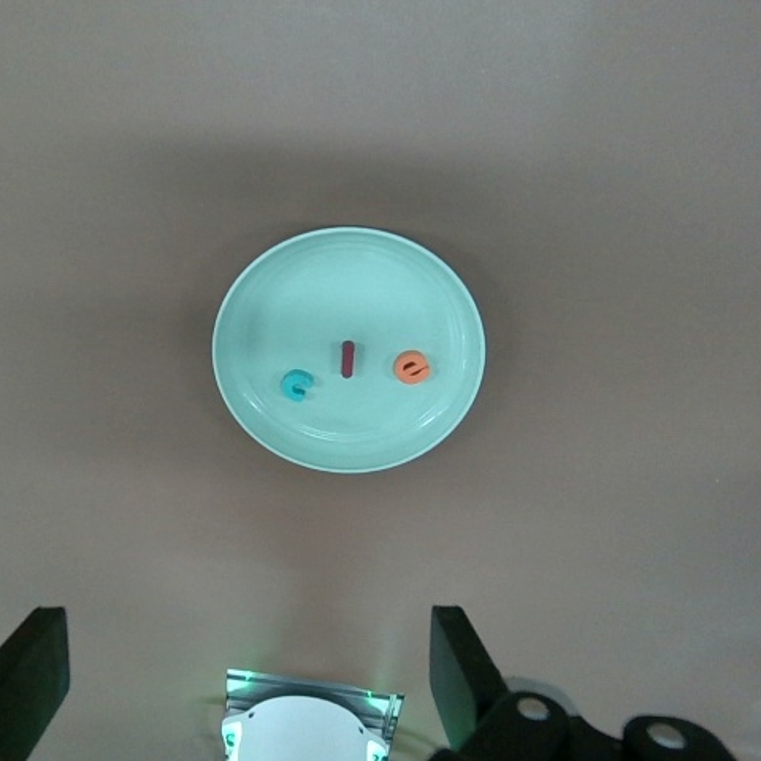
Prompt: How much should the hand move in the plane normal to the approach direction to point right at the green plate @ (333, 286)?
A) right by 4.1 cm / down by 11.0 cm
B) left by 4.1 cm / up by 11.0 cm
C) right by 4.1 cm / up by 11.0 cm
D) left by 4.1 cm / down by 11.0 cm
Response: C

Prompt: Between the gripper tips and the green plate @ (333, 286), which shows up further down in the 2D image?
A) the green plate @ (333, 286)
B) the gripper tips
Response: B

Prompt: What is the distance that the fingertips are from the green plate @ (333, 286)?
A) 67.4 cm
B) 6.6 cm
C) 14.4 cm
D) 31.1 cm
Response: D

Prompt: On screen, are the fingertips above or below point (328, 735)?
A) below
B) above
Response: B

